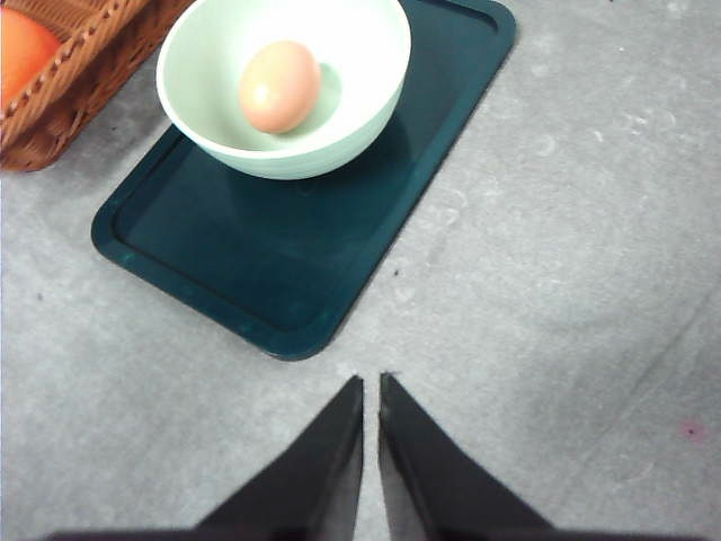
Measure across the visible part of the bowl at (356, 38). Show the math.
True size ≈ 12.5 cm
Edge pixels: (158, 89), (401, 89)
Apparent size = 401 - 158 = 243 px
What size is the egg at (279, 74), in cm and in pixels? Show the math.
True size ≈ 5.1 cm
Edge pixels: (279, 41), (279, 132)
Apparent size = 132 - 41 = 91 px
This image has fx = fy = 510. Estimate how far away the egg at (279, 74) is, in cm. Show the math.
Distance = focal length × true size / apparent size = 510 × 5.1 / 91 = 28.6 cm
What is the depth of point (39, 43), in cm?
29.5
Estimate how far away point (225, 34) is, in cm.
30.2
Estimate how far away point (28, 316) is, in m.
0.290
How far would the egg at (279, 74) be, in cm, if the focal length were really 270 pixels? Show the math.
Distance = focal length × true size / apparent size = 270 × 5.1 / 91 = 15.1 cm
